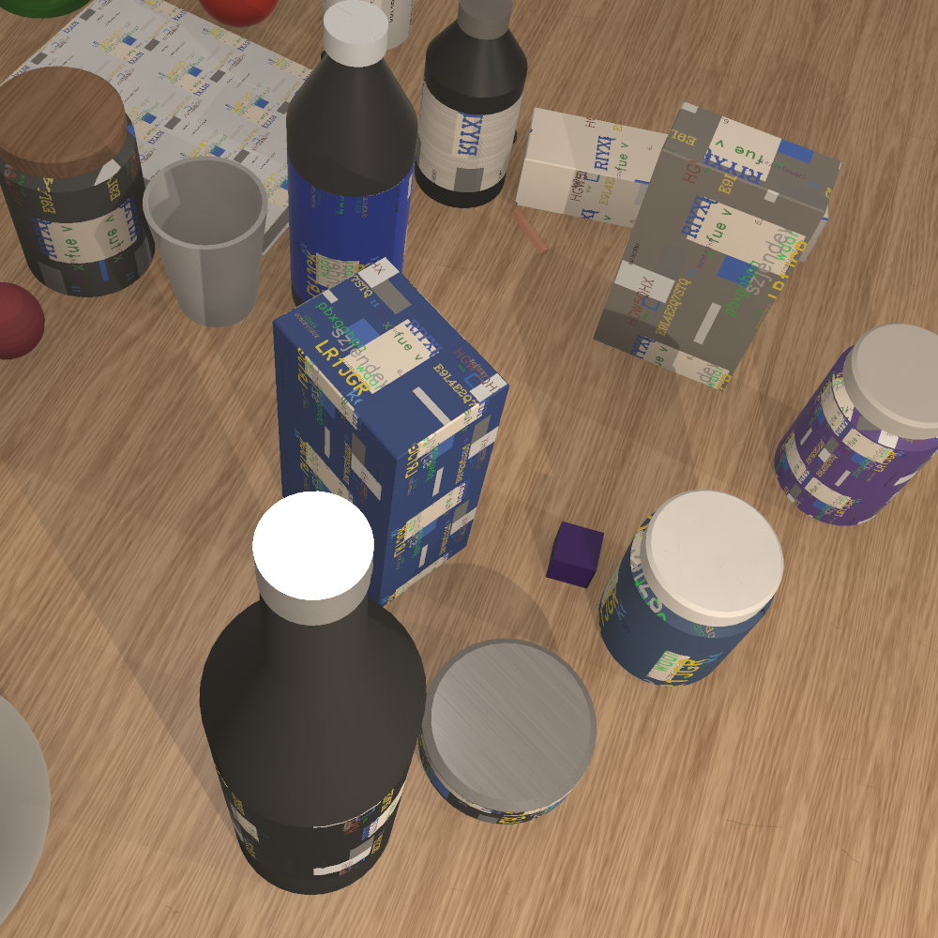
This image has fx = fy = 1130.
Please report the distance between the lens and the point at <777, 277>.
[A] 23.6 inches
[B] 12.2 inches
[C] 3.3 inches
[D] 6.3 inches
A
which one is more distant the cup at <209, 217> or the jar at <689, 587>
[A] the cup
[B] the jar
A
Find the depth of the can at <506, 731>.
[A] 5.6 inches
[B] 13.6 inches
[C] 8.7 inches
[D] 21.2 inches
D
At what distance from the camera does the point at <659, 680> appear?
[A] 23.0 inches
[B] 42.8 inches
A
I'd like the distance from the camera to the point at <344, 546>.
[A] 7.4 inches
[B] 11.2 inches
B
What is the distance between the camera and the point at <728, 590>?
[A] 41.8 inches
[B] 20.4 inches
B
From this vantage point, how far off is the point at <537, 106>?
[A] 31.2 inches
[B] 126.6 inches
[C] 62.9 inches
A
Next: the point at <392, 1> or the point at <321, 71>, which is closer to the camera?
[A] the point at <321, 71>
[B] the point at <392, 1>
A
